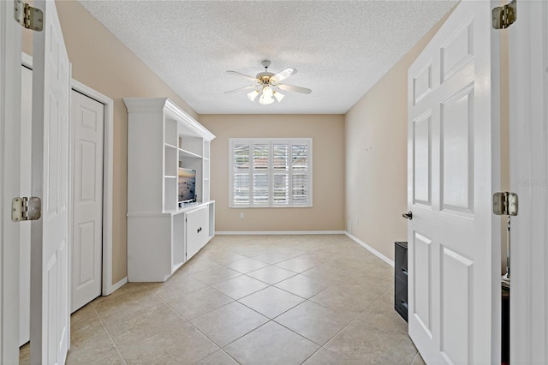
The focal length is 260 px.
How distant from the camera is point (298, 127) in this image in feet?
19.7

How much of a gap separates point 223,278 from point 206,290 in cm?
38

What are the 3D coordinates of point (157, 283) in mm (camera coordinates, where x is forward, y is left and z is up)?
(2979, 1341, -1155)

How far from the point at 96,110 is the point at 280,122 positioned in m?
3.97

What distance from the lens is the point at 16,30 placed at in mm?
862

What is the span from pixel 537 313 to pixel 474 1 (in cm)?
125

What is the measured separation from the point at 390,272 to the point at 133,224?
323 cm

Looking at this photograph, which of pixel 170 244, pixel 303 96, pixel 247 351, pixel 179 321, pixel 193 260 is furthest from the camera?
pixel 303 96

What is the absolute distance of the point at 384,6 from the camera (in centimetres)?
233

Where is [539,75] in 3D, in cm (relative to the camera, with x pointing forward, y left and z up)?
(88, -89, 36)

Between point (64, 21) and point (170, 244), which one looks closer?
point (64, 21)

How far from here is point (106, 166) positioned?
2697 millimetres

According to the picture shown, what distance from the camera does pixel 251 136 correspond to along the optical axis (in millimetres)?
5965

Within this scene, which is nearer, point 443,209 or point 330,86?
point 443,209

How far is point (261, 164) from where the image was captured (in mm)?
5988

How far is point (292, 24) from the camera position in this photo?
259cm

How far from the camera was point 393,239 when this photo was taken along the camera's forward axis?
3.60 m

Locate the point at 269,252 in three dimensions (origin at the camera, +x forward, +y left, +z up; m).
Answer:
(4.37, 0.08, -1.18)

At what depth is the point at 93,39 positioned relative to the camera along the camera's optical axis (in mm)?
2514

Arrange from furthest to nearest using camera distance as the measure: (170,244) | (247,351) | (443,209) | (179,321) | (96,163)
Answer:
(170,244) → (96,163) → (179,321) → (247,351) → (443,209)

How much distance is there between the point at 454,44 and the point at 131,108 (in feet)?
10.2

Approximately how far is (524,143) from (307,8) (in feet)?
6.98

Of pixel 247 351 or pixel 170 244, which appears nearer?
pixel 247 351
